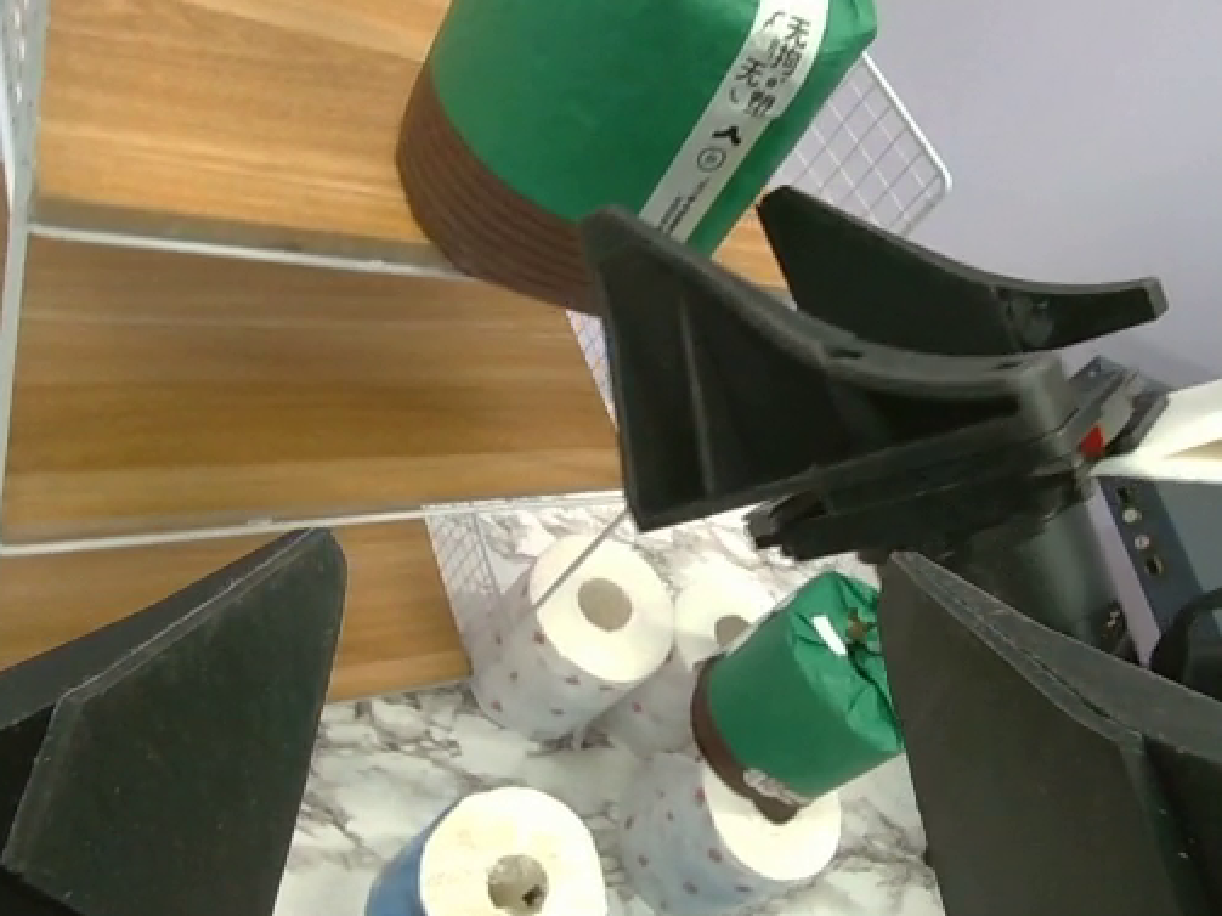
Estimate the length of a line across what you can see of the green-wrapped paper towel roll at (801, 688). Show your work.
Physical size ≈ 10.3 cm
Opposite edges: (754, 630), (868, 769)
Apparent size = sqrt((868 - 754)^2 + (769 - 630)^2) = 180 px
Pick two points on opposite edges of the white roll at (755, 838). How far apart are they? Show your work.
Physical size ≈ 15.1 cm
Opposite edges: (620, 838), (839, 838)
Apparent size = 839 - 620 = 219 px
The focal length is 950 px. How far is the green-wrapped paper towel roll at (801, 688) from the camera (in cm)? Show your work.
Distance = focal length * physical size / apparent size = 950 * 10.3 / 180 = 54.4 cm
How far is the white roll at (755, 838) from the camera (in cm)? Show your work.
Distance = focal length * physical size / apparent size = 950 * 15.1 / 219 = 65.5 cm
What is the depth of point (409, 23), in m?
0.357
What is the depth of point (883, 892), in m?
0.771
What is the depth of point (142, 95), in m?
0.264
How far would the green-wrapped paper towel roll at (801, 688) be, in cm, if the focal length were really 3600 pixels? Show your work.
Distance = focal length * physical size / apparent size = 3600 * 10.3 / 180 = 206.0 cm
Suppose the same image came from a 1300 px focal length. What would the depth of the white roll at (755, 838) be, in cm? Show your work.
Distance = focal length * physical size / apparent size = 1300 * 15.1 / 219 = 89.6 cm
